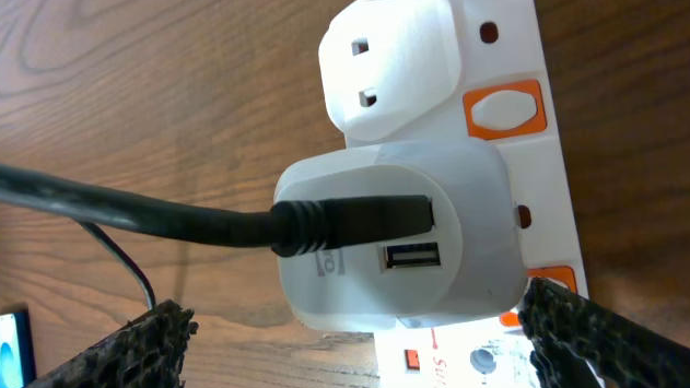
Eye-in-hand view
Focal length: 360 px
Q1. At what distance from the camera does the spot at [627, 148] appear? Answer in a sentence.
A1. In this image, the depth of the spot at [627, 148] is roughly 10.9 cm.

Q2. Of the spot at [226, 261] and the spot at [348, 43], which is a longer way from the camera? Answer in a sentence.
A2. Comparing the spot at [226, 261] with the spot at [348, 43], the object at greater depth is the spot at [226, 261].

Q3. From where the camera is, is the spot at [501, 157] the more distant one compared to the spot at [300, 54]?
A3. Nope

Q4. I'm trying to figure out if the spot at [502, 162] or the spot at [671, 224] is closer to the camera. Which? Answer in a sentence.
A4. Between the spot at [671, 224] and the spot at [502, 162], the nearer to the camera turns out to be the spot at [502, 162].

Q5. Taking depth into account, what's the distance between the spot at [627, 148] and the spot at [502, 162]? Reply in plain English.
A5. Straight-line distance, the spot at [627, 148] to the spot at [502, 162]: 5.7 cm.

